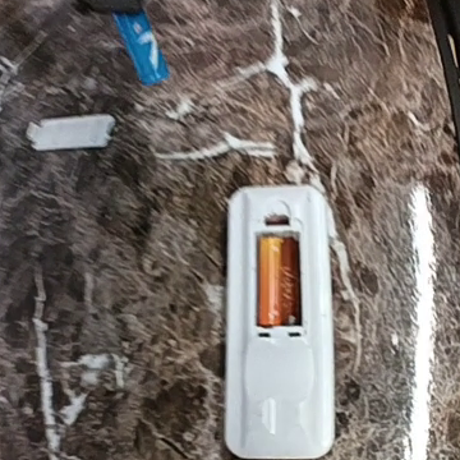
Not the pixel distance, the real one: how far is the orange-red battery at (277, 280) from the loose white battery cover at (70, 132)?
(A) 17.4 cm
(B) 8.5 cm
A

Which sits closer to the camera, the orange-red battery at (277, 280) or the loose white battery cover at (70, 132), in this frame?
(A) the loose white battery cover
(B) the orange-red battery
B

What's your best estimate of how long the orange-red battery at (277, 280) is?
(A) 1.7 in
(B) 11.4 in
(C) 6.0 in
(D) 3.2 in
A

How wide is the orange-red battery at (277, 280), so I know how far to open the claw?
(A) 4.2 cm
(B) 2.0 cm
B

